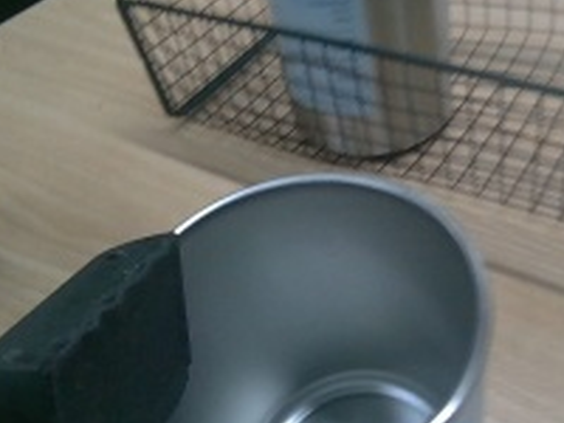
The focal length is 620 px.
[INFO] the canister at (351,9) depth estimate: 0.259 m
[INFO] depth at the mug at (331,368): 0.218 m
[INFO] depth order the spot at pixel (170,179) vs the spot at pixel (289,181) - farther: The spot at pixel (170,179)
